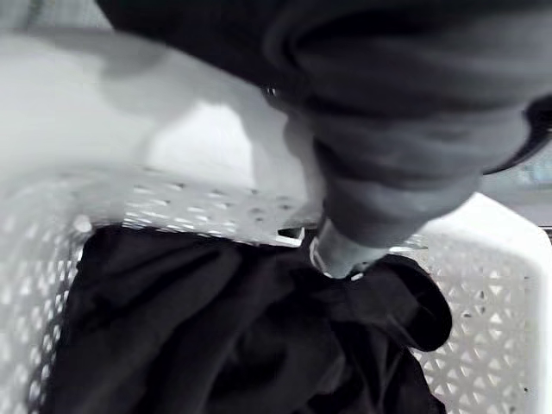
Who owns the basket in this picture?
Can't tell from the photo.

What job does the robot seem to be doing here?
It seems to be handling dark fabric in a white perforated basket.

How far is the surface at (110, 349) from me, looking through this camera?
5.0 inches.

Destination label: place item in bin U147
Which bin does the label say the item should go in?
Bin U147

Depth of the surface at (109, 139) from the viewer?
2.4 inches.

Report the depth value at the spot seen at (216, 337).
5.5 inches.

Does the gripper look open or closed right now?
It appears to be closed, with its tip pressed against the fabric.

